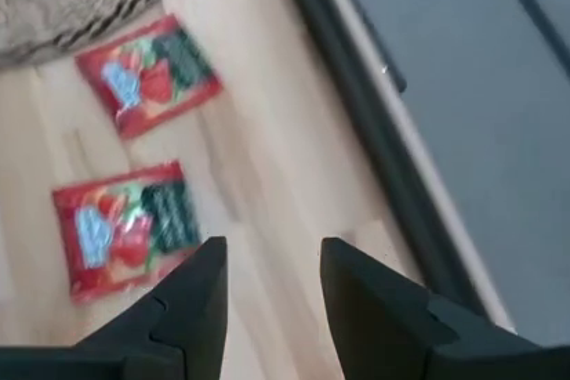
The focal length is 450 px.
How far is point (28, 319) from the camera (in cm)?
23.4
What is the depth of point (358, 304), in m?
0.08
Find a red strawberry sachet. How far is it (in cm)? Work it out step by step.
Location: (149, 73)
Edges: (102, 98), (198, 49)
Apparent size = sqrt((198 - 102)**2 + (98 - 49)**2) = 108 px
Real size ~ 7.1 cm
Depth = focal length * real size / apparent size = 450 * 7.1 / 108 = 29.6 cm
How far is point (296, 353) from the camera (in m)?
0.25
